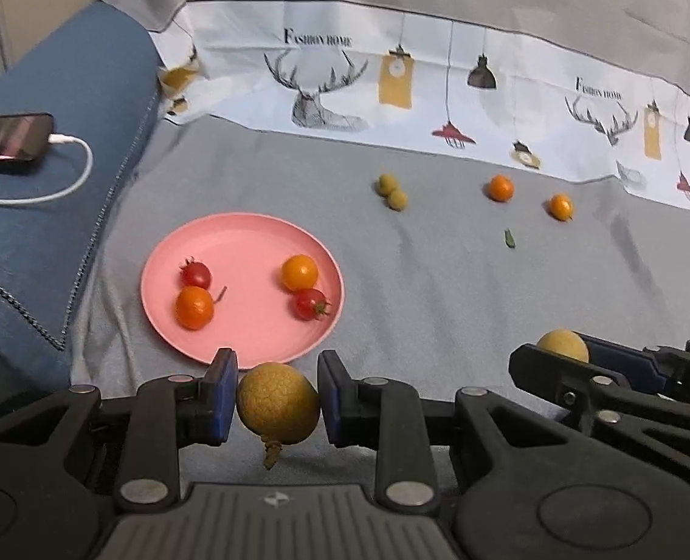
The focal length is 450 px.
Which object, the spot at pixel x=358, y=112 or the spot at pixel x=535, y=288, has more distance to the camera? the spot at pixel x=358, y=112
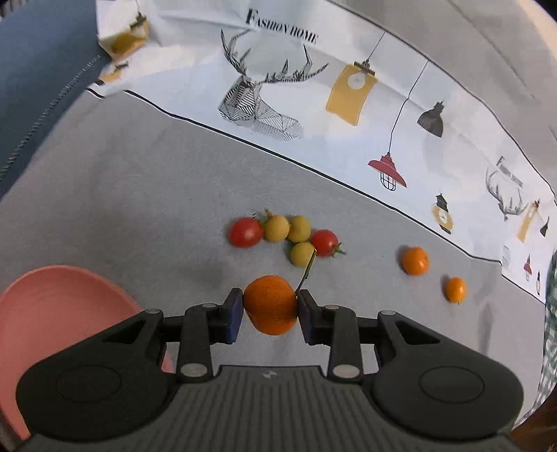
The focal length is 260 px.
Which object, the spot at pixel x=374, y=269 or the spot at pixel x=150, y=250, has more distance to the camera? the spot at pixel x=374, y=269
